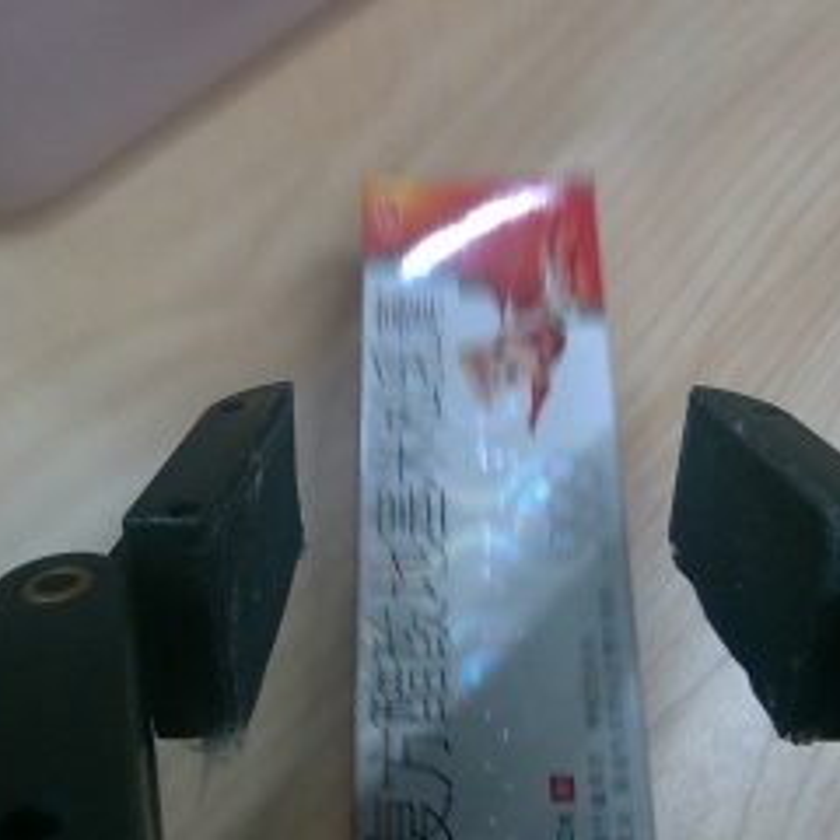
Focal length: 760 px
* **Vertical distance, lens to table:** 13.4 centimetres
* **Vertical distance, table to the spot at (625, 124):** 0.0 centimetres
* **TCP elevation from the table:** 2.4 centimetres
